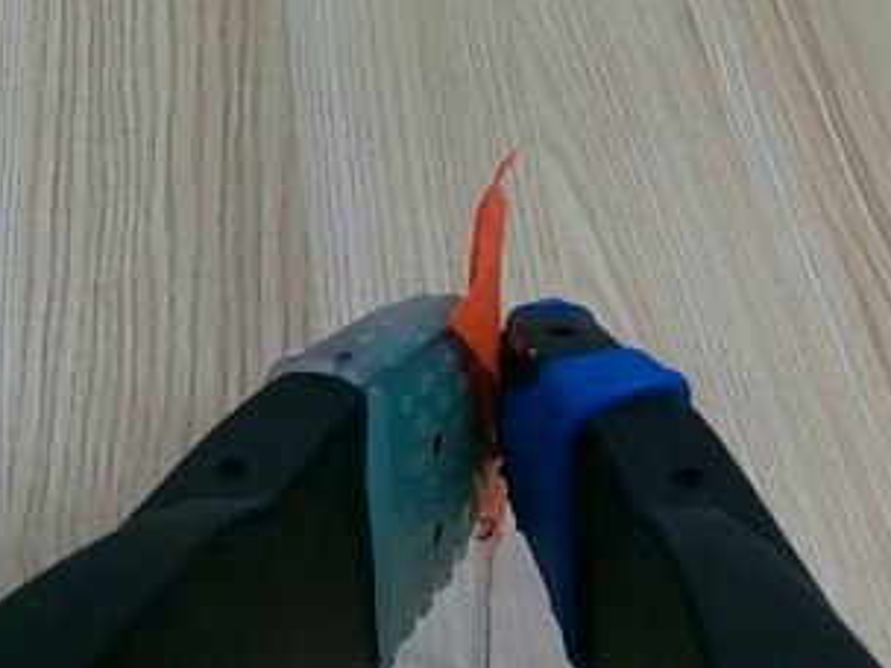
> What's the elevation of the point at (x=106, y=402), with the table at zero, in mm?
0
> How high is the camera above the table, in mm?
290
